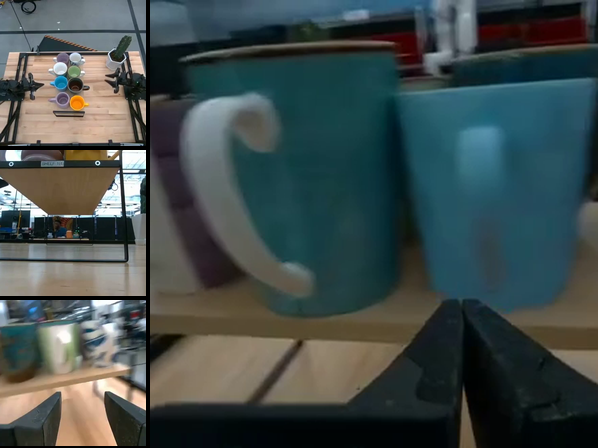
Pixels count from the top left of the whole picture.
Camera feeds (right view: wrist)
I need the width of the blue mug @ (499, 183).

It's about 7.8 cm across.

What's the depth to the blue mug @ (499, 183)?

Around 17.1 cm.

